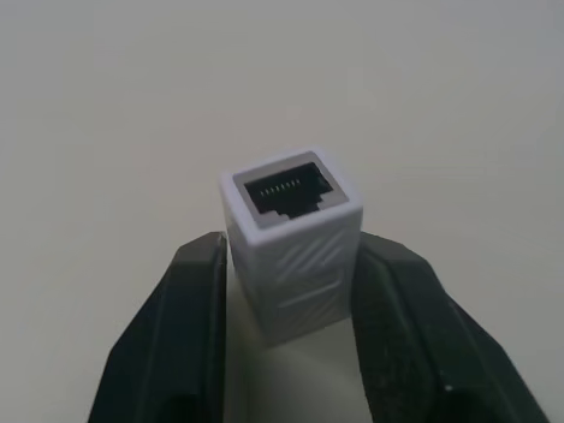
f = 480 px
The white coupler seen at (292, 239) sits eight centimetres from the camera.
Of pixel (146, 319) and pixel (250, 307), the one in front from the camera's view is pixel (146, 319).
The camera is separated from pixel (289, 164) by nine centimetres.
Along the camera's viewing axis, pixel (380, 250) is nine centimetres out.
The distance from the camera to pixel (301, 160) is nine centimetres.
